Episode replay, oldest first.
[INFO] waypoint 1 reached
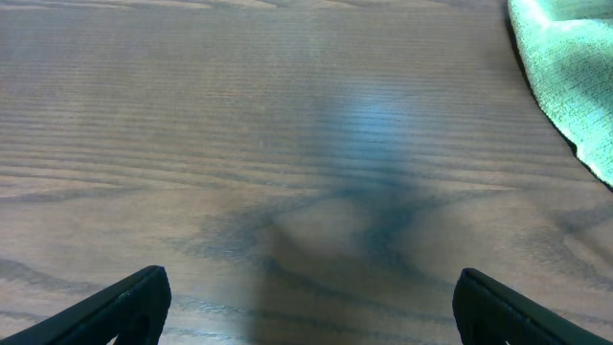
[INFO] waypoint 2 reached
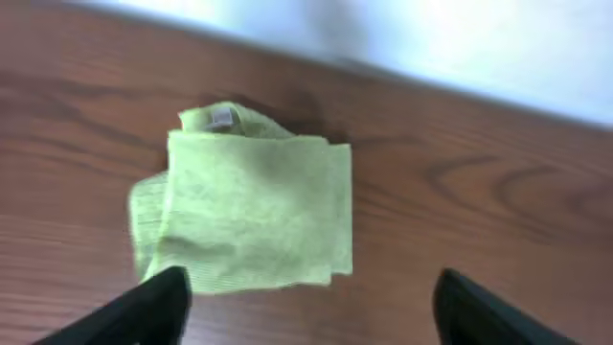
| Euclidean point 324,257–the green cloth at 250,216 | 75 mm |
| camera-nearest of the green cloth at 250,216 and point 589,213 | the green cloth at 250,216 |
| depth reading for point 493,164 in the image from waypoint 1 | 213 mm |
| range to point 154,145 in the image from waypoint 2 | 300 mm |
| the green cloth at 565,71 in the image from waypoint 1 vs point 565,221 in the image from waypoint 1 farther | the green cloth at 565,71 in the image from waypoint 1 |
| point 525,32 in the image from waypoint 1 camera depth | 251 mm |
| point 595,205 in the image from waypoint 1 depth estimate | 200 mm |
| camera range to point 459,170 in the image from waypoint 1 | 211 mm |
